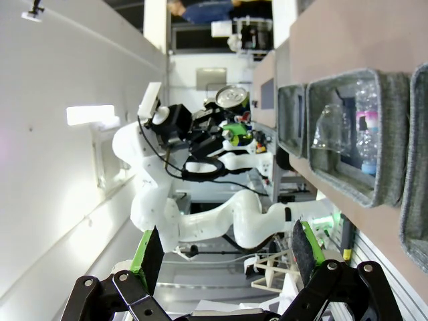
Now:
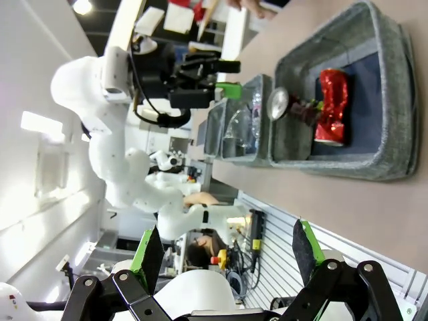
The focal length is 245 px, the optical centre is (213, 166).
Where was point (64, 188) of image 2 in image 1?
[129, 169]
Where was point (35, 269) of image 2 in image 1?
[108, 257]
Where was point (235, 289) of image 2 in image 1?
hidden
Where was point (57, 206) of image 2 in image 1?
[124, 189]
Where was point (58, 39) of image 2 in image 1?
[86, 25]
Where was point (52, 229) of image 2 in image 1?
[122, 213]
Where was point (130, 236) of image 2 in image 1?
[203, 199]
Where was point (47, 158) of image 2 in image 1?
[104, 145]
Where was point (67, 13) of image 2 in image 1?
out of view
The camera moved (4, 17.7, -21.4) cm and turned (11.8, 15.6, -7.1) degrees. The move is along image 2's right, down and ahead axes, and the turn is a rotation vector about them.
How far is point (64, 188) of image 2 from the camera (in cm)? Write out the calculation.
Match in image 1: (129, 169)
Lens distortion: too large to triangulate
Depth by eye ~ 331.9 cm
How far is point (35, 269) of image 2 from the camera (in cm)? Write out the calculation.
Match in image 1: (108, 257)
Lens distortion: too large to triangulate
Depth by eye ~ 224.4 cm
